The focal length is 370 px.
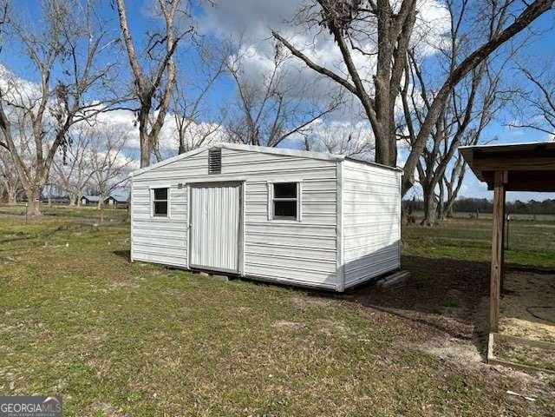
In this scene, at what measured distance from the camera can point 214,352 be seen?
4059 millimetres

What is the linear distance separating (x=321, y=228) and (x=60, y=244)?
440 inches

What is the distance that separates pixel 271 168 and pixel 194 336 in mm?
3841

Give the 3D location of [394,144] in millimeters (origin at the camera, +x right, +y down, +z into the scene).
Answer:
(3702, -2023, 11859)

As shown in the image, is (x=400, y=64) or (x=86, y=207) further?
(x=86, y=207)

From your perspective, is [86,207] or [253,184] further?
[86,207]

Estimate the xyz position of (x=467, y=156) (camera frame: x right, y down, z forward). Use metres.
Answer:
(2.27, -0.61, 4.45)

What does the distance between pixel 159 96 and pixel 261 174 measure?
10.5 meters

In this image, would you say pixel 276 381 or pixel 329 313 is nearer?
pixel 276 381

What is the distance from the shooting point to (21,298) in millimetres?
6203

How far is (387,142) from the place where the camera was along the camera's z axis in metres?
11.1

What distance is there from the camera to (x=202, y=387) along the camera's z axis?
10.7ft

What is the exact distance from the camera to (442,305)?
20.2 feet

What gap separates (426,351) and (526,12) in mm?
9003

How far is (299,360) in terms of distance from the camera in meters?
3.86

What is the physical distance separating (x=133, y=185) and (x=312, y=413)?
8.72 m

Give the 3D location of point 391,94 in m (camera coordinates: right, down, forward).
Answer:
(3.50, -3.50, 11.46)

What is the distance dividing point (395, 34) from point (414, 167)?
399 cm

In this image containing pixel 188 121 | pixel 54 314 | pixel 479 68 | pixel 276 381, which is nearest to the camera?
pixel 276 381

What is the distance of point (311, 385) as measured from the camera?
11.0ft

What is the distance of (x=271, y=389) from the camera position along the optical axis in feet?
10.7

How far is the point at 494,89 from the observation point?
22234 mm

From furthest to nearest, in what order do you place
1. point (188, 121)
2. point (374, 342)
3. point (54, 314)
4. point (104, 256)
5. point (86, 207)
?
point (86, 207), point (188, 121), point (104, 256), point (54, 314), point (374, 342)
